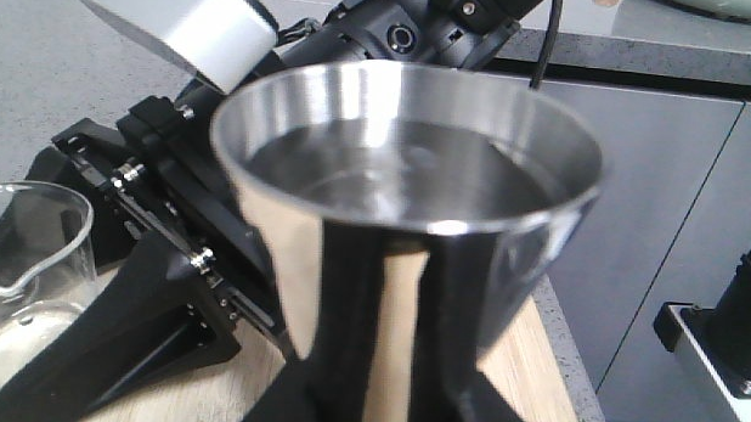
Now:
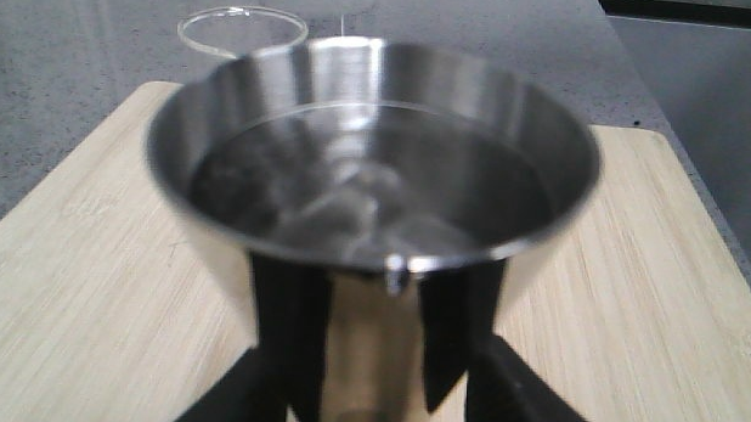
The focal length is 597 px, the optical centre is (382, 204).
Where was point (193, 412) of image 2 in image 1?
on the gripper
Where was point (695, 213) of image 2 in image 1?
[551, 388]
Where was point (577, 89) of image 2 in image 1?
hidden
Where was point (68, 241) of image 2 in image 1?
out of view
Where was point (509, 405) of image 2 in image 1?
on the gripper
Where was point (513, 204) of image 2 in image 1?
moved
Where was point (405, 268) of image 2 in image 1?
moved
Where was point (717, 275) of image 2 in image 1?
out of view
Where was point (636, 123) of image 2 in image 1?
hidden
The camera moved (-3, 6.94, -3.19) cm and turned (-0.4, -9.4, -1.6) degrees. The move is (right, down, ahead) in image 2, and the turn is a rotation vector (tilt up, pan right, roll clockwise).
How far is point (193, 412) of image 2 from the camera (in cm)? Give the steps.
In image 1: it moves with the camera, so can't triangulate
Depth ≈ 8.2 cm
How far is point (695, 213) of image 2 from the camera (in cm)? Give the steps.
In image 1: (551, 388)
Lens distortion: small
Corrected for the turn = (551, 388) rotated by (0.4, 9.4, 1.6) degrees = (657, 401)
Disparity in y = 401 − 213 = 188 px
Pixels from centre = 401 − 204 = 197 px
Depth = (focal length × move down − pixels from centre × move ahead) ÷ disparity = (597 × 6.94 − 197 × (-3.19)) ÷ 188 = (4143.18 − (-628.43)) ÷ 188 = 4771.61 ÷ 188 = 25.4 cm
